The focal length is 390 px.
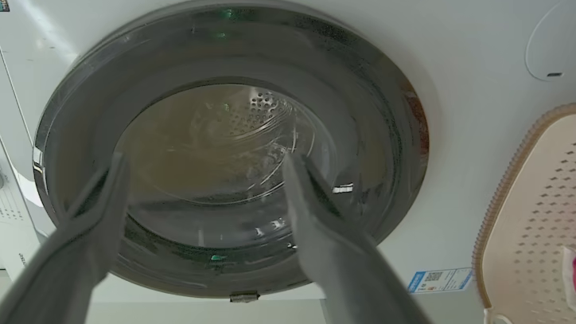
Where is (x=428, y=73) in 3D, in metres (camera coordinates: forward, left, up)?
(0.488, -0.156, 0.102)

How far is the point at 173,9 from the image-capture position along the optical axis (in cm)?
35.8

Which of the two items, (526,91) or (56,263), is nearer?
(56,263)

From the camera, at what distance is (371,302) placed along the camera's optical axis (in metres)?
0.075

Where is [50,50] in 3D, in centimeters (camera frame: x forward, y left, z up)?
(37.2, 25.1, 11.9)

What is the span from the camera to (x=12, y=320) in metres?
0.058

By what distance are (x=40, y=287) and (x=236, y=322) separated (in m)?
1.492

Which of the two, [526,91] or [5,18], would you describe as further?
[526,91]

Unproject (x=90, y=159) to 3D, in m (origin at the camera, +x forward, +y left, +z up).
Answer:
(0.437, 0.236, 0.002)

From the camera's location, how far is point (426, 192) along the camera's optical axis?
2.033ft

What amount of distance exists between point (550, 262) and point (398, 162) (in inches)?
10.18

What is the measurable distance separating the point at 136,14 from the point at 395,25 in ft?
0.890

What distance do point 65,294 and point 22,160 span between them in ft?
1.648

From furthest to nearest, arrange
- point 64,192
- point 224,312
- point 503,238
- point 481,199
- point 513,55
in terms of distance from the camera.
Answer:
point 224,312
point 481,199
point 503,238
point 513,55
point 64,192

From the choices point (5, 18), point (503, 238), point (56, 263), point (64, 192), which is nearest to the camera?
point (56, 263)

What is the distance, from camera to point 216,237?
641 mm

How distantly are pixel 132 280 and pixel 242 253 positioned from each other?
0.593 feet

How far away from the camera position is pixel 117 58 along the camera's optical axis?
34.8cm

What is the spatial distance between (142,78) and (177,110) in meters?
0.110

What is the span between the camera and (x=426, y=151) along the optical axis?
511 millimetres

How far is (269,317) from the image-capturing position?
4.842 feet

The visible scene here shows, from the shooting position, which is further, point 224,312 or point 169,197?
point 224,312

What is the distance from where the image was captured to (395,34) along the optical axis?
0.447 m
